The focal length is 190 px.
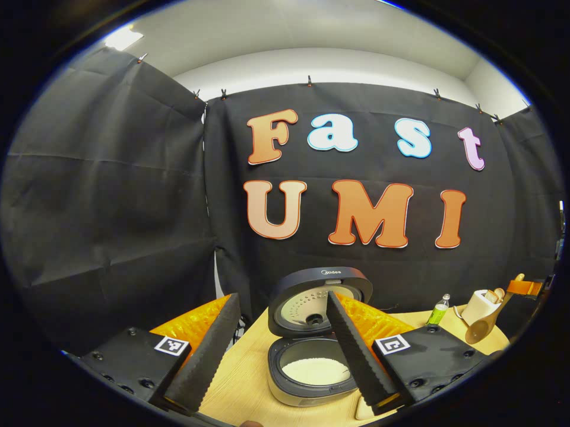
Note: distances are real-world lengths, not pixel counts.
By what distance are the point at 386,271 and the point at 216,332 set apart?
870 mm

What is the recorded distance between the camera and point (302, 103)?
0.850 m

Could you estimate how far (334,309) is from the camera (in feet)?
0.411

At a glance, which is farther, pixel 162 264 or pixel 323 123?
pixel 323 123

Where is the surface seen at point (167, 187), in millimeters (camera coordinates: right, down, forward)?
(-532, -139, 739)

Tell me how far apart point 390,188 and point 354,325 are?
0.799 m

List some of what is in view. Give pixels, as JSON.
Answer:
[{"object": "open rice cooker", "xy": [313, 372]}]

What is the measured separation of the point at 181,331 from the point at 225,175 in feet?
3.326

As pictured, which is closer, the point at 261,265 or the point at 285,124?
the point at 285,124

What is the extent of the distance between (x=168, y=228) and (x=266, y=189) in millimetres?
511

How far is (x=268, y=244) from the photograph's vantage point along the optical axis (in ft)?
3.092

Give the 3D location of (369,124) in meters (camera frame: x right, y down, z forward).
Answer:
(0.410, -0.485, 0.757)

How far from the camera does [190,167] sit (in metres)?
0.895

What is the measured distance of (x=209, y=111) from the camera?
0.989m

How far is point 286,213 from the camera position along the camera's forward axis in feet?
2.924

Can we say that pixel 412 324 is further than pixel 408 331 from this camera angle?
Yes

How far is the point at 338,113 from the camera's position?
2.630ft

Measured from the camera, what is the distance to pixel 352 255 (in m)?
0.801
